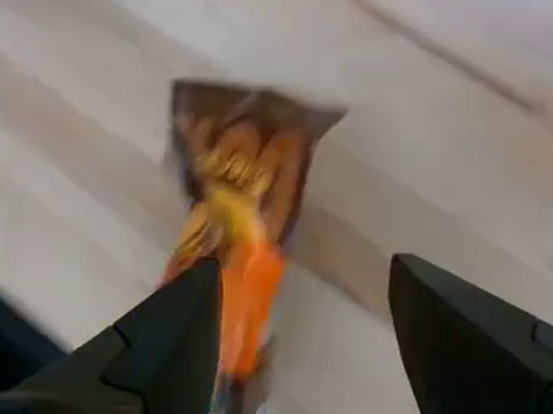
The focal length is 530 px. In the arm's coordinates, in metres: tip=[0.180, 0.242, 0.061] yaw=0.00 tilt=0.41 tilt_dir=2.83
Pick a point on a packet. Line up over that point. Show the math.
Packet: pixel (248, 131)
Where the gripper would land: (381, 203)
Error right in the picture ≈ -0.025 m
Error up in the picture ≈ 0.027 m
Picture right, in the arm's axes = (cos(yaw), sin(yaw)) = (cos(0.00), sin(0.00)) = (1.000, 0.000)
Picture up, in the arm's axes = (-sin(yaw), cos(yaw)) = (0.000, 1.000)
Move = error right × picture right + error up × picture up = -0.025 × (1.000, 0.000) + 0.027 × (0.000, 1.000) = (-0.025, 0.027) m
Goal = tip + move = (0.180, 0.242) + (-0.025, 0.027) = (0.155, 0.269) m
Distance to move = √((-0.025)² + 0.027²) = 0.037 m
Lined up to begin with (within 0.02 m)? 0.037 ≥ 0.02, so no
